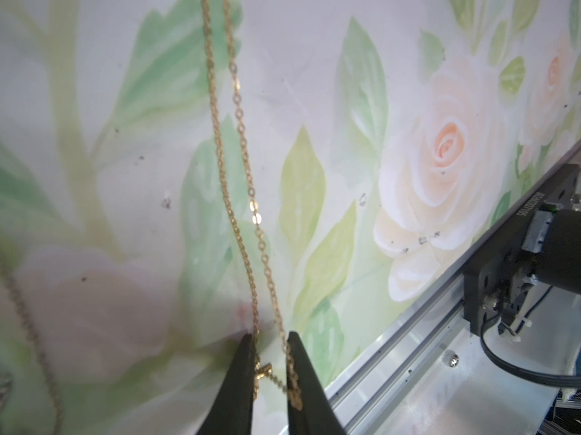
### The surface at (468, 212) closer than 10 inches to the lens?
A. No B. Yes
B

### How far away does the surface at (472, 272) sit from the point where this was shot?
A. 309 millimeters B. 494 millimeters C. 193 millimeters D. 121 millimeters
C

